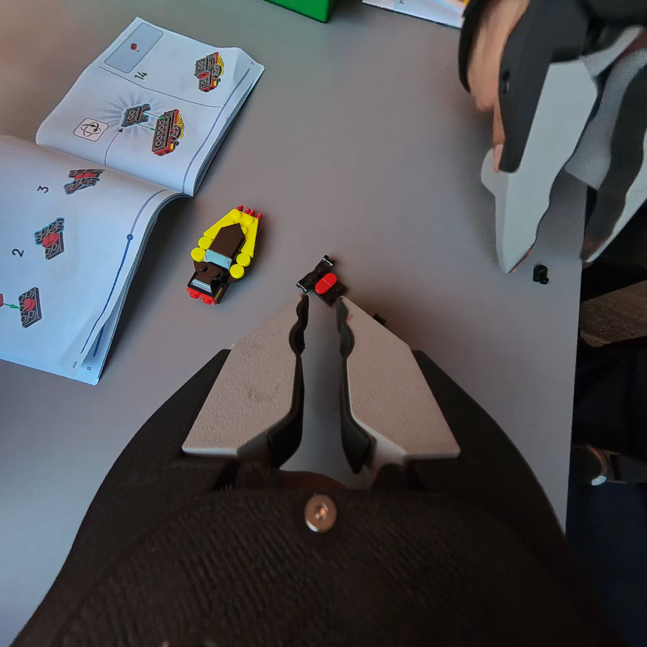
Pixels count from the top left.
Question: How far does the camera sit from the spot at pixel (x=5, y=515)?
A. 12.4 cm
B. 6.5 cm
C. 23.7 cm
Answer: A

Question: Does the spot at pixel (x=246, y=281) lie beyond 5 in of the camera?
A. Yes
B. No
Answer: A

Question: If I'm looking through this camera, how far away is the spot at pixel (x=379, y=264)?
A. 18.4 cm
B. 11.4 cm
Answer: A

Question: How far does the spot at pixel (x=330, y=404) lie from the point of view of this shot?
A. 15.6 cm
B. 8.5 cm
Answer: A

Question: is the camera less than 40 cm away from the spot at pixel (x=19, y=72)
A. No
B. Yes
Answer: B

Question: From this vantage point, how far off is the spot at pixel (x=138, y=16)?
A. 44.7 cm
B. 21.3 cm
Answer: B

